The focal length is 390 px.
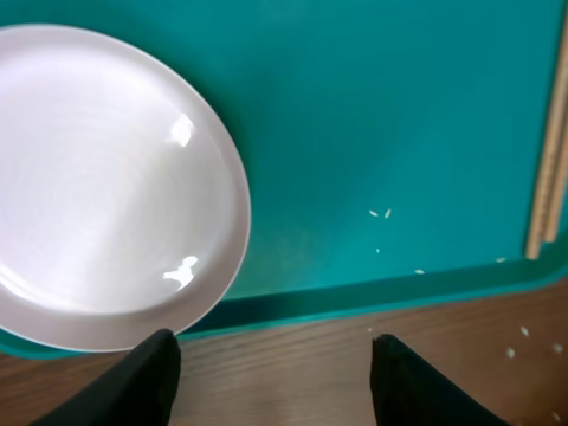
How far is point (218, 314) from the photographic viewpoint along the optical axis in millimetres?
254

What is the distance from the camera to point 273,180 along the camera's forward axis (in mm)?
231

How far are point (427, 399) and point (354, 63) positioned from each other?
186mm

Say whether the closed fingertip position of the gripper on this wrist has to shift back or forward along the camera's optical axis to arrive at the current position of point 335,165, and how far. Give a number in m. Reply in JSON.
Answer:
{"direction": "forward", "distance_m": 0.136}

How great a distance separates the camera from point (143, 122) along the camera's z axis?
209 millimetres

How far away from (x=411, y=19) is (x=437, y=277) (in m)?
0.16

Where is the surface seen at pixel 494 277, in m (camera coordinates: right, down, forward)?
(0.143, 0.044, 0.263)

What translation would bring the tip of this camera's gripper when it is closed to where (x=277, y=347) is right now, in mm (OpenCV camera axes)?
(-2, 63, 183)

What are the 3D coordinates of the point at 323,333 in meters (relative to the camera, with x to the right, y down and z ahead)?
(0.028, 0.086, 0.277)

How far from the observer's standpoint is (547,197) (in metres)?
0.25

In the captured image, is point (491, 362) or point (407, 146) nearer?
point (407, 146)

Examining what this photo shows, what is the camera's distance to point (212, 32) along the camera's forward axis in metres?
0.20

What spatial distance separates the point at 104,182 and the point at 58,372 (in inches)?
5.98

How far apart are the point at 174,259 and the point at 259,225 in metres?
0.06

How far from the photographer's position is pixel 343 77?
0.21 metres

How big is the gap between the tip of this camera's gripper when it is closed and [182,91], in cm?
14.8

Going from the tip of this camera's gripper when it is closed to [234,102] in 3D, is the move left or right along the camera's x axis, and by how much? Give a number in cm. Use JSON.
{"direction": "left", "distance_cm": 2.5}

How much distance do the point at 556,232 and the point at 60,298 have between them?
0.33 metres

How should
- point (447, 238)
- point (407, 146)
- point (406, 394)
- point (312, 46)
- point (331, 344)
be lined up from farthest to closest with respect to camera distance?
point (331, 344) → point (447, 238) → point (407, 146) → point (312, 46) → point (406, 394)

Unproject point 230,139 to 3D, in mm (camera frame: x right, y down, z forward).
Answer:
(-29, -39, 204)

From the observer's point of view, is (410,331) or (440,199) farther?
(410,331)

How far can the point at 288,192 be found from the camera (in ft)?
0.77

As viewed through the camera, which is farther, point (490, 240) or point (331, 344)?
point (331, 344)

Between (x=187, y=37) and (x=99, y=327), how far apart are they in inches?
7.22

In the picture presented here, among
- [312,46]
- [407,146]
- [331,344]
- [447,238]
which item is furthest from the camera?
[331,344]

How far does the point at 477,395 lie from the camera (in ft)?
1.03

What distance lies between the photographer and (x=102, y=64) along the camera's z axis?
0.19m
